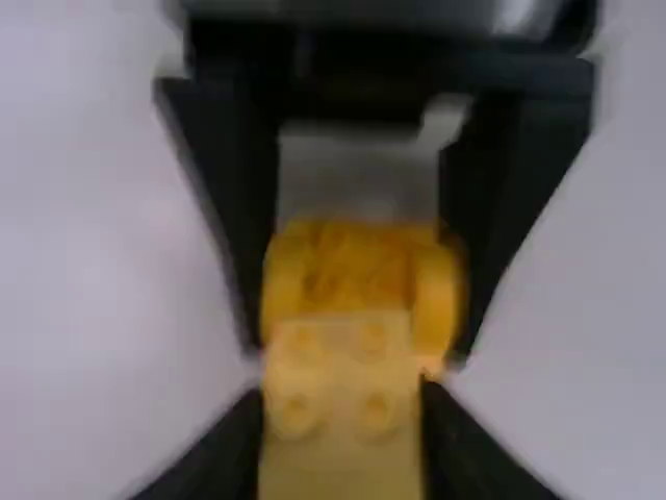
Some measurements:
**my fingertips and the pale yellow four-stud block located at (338, 401), less than 2 centimeters apart?**
yes

